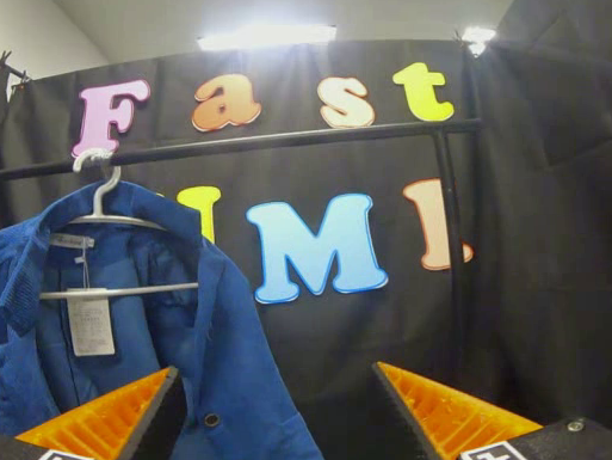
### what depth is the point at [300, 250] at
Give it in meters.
1.020

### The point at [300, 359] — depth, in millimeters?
945

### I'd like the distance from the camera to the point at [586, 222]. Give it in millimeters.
720

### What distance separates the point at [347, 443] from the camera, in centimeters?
89.8

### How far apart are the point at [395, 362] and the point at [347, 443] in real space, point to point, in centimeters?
29.4

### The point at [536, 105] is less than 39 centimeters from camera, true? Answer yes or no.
no

